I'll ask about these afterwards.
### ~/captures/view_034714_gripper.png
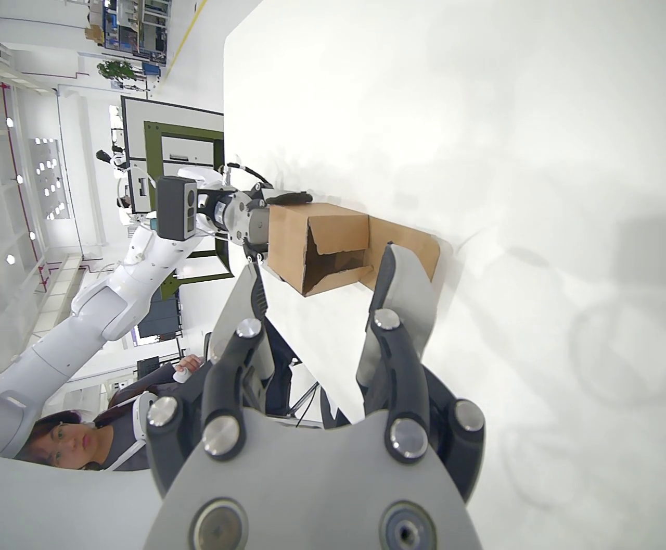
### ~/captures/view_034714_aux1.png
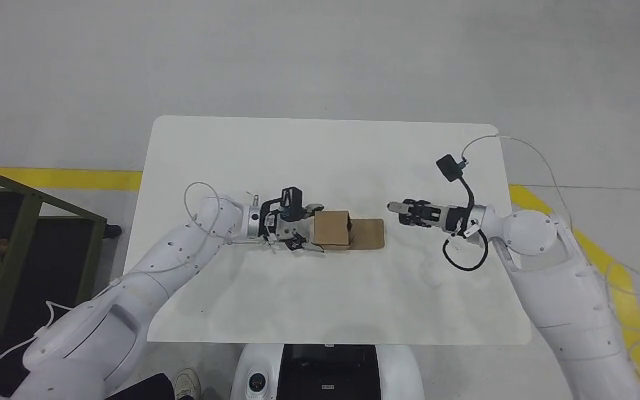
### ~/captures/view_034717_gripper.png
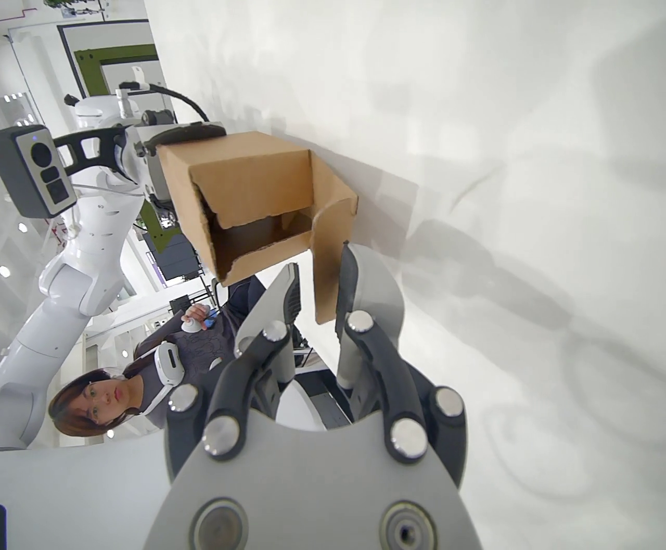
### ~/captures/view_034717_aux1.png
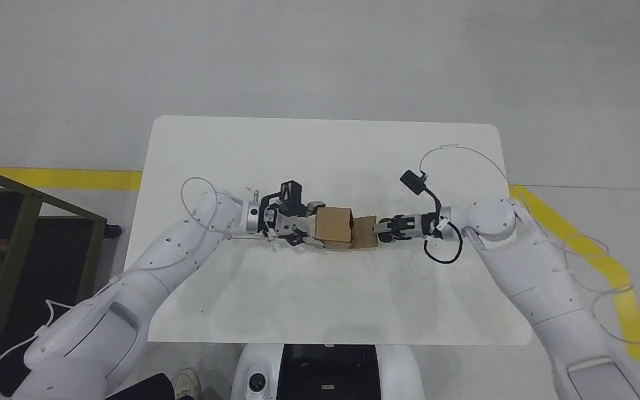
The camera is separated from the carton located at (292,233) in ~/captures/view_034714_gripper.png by 26.0 cm.
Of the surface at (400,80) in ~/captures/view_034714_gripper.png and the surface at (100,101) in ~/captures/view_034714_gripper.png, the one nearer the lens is the surface at (400,80) in ~/captures/view_034714_gripper.png.
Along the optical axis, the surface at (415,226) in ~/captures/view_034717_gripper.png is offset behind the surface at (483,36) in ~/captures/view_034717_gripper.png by 5.7 cm.
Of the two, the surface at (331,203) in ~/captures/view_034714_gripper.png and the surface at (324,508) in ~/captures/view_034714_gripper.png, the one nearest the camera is the surface at (324,508) in ~/captures/view_034714_gripper.png.
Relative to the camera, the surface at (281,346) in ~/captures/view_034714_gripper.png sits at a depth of 83.3 cm.
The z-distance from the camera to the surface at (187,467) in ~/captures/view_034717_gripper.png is 5.1 cm.
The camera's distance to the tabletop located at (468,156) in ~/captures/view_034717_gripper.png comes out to 9.4 cm.
